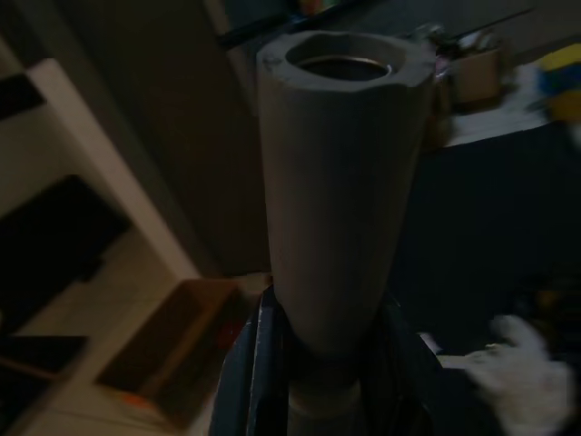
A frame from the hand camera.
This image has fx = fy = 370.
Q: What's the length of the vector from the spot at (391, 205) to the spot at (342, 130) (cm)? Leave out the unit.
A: 1.6
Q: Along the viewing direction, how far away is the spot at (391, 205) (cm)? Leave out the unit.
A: 6.1
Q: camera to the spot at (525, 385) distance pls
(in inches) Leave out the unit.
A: 24.1
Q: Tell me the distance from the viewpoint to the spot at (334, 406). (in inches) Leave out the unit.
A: 3.6
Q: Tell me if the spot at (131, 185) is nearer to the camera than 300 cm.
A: yes
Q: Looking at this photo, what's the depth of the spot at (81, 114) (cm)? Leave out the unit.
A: 104.8
